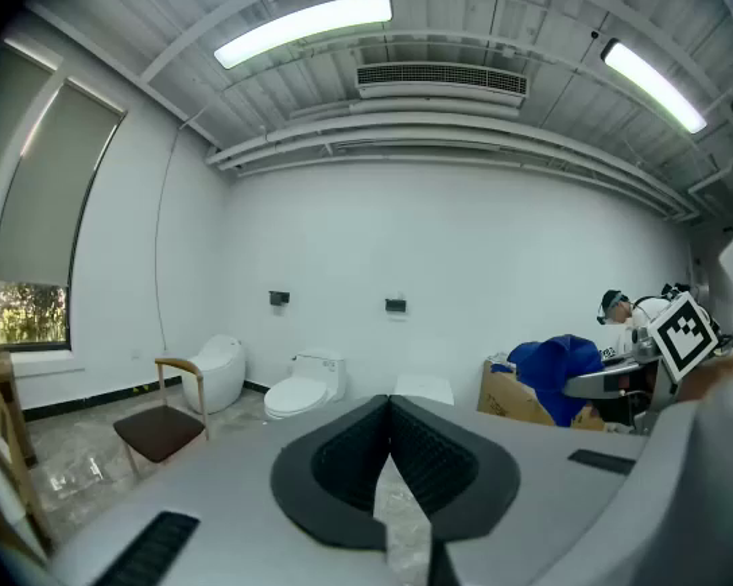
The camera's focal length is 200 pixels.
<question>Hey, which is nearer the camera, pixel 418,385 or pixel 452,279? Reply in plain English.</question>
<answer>Checking pixel 418,385 against pixel 452,279, the one with less depth is pixel 418,385.</answer>
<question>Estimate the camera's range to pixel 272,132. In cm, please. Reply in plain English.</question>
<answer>The z-distance from the camera to pixel 272,132 is 157cm.</answer>
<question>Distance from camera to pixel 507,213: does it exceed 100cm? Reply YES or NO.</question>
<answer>YES</answer>
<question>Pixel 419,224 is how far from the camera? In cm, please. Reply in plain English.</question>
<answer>Seen from the camera, pixel 419,224 lies at a depth of 169cm.</answer>
